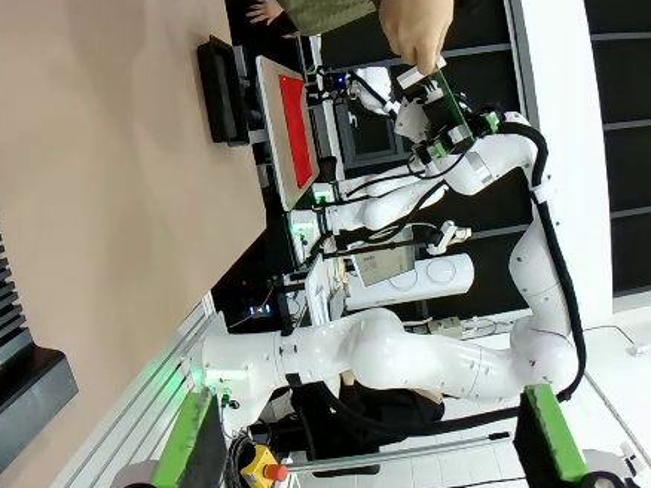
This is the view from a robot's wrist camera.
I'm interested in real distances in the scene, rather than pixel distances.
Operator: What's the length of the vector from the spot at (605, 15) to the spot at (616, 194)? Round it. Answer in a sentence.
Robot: Measured in 3D, the distance from the spot at (605, 15) to the spot at (616, 194) is 174 centimetres.
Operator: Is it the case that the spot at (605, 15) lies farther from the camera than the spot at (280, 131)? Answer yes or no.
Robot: yes
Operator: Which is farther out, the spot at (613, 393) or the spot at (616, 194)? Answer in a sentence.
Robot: Of the spot at (613, 393) and the spot at (616, 194), the one farther from the camera is the spot at (616, 194).
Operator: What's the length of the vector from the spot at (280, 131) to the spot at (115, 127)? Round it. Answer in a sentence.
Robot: Between the spot at (280, 131) and the spot at (115, 127), the distance is 159 centimetres.
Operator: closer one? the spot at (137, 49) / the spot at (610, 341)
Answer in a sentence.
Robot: Between the spot at (137, 49) and the spot at (610, 341), the one that comes first in depth is the spot at (137, 49).
